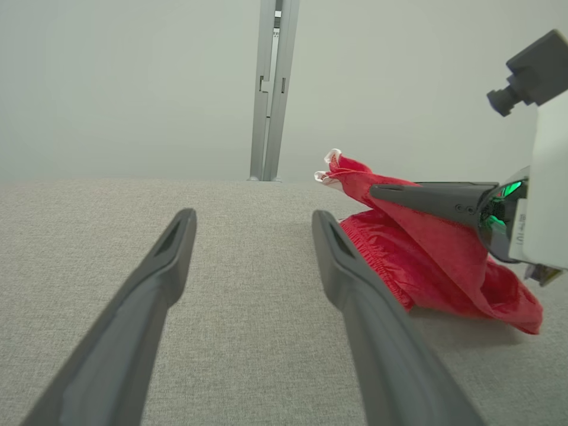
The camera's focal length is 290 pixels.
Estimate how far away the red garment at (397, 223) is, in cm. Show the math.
True size ≈ 18.3 cm
Edges: (332, 154), (483, 316)
Apparent size = √((483 − 332)² + (316 − 154)²) = 221 px
Distance = focal length × true size ÷ apparent size = 290 × 18.3 ÷ 221 = 24.0 cm
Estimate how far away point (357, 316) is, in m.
0.076
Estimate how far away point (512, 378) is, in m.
0.207
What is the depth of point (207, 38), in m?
0.636
